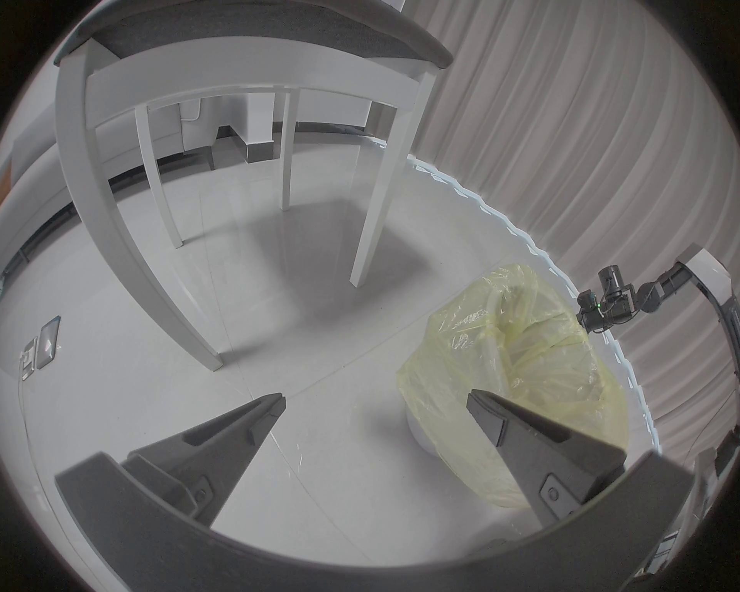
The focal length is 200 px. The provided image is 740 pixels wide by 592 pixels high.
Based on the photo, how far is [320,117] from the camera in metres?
1.330

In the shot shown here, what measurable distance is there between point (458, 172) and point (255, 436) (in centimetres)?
165.9

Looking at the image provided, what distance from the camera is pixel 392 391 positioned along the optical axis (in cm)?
33.5

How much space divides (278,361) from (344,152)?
1360 mm

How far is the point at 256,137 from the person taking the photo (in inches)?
27.86

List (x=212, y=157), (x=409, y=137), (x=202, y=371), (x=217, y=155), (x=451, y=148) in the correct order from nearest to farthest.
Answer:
(x=409, y=137) < (x=202, y=371) < (x=212, y=157) < (x=217, y=155) < (x=451, y=148)

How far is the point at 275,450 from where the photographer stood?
0.231 meters

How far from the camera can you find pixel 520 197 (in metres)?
0.992

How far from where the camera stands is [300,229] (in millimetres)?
539

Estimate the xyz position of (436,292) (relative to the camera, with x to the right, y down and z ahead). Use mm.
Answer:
(178, -10, 522)

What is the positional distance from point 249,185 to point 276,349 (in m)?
0.682

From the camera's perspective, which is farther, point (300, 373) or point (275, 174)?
point (275, 174)

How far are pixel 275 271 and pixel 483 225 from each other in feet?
3.368

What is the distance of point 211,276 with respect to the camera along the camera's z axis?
37.6 centimetres

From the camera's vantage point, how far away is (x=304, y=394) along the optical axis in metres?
0.295

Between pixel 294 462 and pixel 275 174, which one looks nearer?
pixel 294 462

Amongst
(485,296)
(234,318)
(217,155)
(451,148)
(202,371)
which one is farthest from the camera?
(451,148)

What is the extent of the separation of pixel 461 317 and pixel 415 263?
1.401 ft

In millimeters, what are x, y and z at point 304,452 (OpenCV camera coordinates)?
(-97, 232, 241)

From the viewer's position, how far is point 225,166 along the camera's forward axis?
711 millimetres

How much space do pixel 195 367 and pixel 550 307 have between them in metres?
0.563

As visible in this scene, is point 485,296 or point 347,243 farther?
point 347,243

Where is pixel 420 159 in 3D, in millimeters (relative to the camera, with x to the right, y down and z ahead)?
(400, -1083, 1369)
